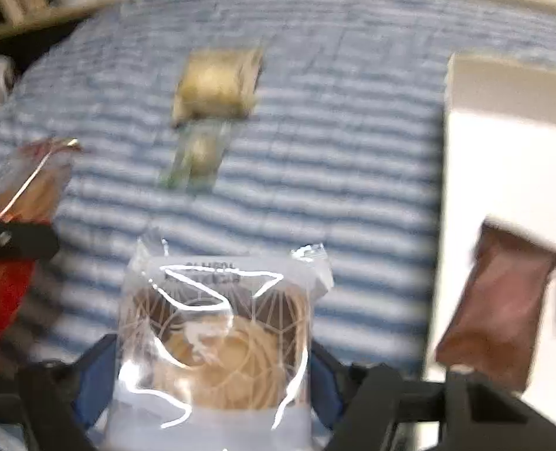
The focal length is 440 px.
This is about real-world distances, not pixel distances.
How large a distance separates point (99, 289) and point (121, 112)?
17.6 centimetres

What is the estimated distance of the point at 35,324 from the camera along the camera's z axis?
0.775ft

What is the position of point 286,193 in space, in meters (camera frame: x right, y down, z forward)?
(0.006, -0.021, 0.287)

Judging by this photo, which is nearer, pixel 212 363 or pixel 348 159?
pixel 212 363

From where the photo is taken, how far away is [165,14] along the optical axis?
1.578ft

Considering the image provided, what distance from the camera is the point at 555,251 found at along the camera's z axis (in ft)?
0.70

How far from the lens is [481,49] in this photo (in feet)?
1.17

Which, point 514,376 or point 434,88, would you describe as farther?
point 434,88

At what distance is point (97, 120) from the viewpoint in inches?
13.89

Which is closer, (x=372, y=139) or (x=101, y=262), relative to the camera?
(x=101, y=262)

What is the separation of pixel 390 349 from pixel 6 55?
91.4 cm

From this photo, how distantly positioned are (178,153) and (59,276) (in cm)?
12.6

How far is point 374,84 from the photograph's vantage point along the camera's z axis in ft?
1.13

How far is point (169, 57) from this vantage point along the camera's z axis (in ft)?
1.32

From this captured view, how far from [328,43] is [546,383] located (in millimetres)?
331

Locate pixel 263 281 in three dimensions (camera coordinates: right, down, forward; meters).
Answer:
(-0.004, 0.017, 0.132)

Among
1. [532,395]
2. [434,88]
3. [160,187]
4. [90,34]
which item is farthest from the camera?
[90,34]

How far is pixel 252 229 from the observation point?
274 millimetres

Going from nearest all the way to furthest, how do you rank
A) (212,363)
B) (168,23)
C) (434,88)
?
(212,363) < (434,88) < (168,23)

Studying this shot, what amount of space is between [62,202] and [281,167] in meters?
0.16

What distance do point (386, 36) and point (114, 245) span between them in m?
0.31

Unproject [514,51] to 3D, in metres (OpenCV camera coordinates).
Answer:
(0.232, -0.166, 0.351)

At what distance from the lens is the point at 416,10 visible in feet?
1.35
